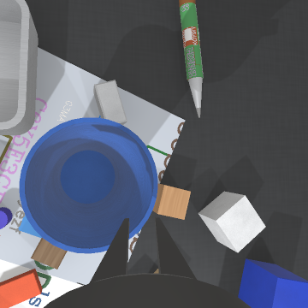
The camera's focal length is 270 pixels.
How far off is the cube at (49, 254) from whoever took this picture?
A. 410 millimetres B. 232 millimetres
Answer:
B
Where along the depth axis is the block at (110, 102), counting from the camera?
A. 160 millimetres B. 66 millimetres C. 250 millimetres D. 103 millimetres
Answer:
C
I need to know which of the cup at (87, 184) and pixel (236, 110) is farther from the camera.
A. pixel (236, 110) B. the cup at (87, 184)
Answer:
A
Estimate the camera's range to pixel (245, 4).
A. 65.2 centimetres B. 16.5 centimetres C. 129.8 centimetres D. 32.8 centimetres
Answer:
D
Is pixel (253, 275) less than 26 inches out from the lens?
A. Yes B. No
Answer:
A
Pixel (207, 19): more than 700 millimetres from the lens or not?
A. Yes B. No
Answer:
B
